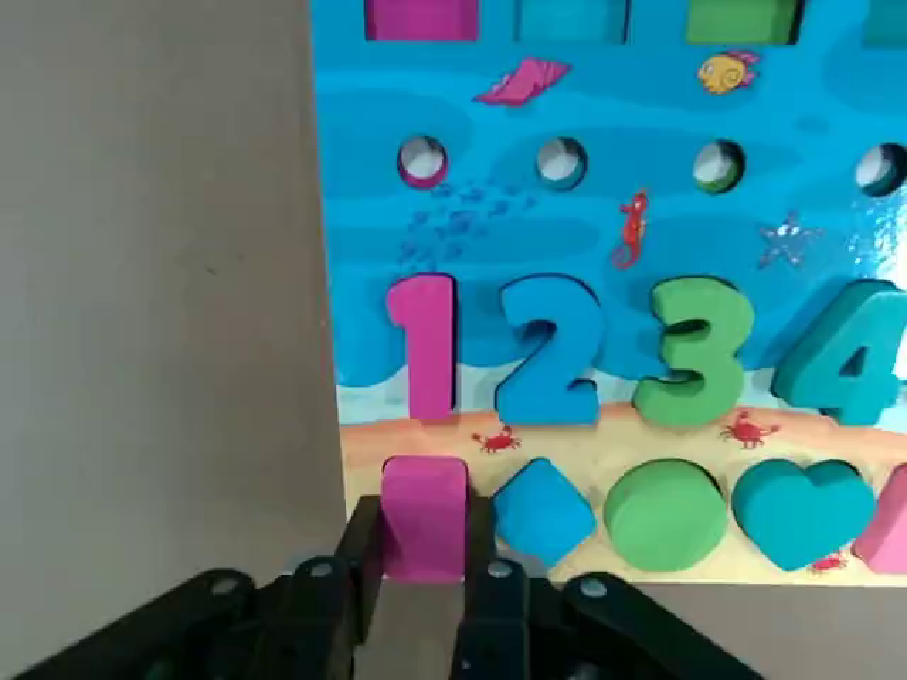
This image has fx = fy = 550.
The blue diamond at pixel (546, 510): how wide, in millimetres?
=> roughly 25 mm
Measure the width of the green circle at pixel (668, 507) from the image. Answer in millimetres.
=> roughly 32 mm
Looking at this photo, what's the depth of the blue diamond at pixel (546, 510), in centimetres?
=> roughly 14.8 cm
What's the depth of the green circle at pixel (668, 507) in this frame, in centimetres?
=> roughly 14.8 cm
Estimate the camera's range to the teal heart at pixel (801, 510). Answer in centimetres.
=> roughly 14.7 cm
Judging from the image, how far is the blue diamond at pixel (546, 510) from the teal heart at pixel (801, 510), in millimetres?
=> roughly 69 mm
